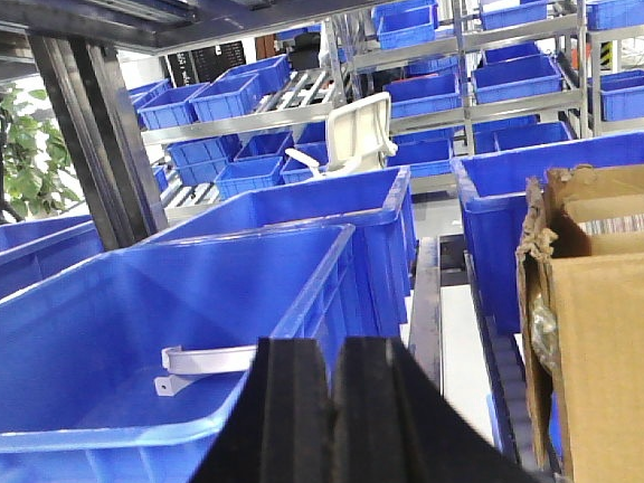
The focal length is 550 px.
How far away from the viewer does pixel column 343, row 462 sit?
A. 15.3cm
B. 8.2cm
B

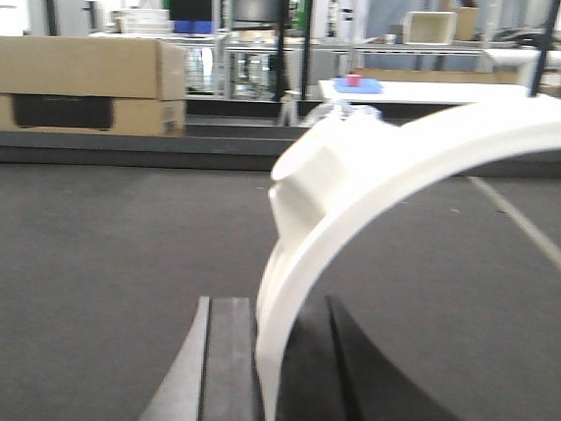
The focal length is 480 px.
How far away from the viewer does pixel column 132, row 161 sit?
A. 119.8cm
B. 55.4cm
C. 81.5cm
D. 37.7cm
A

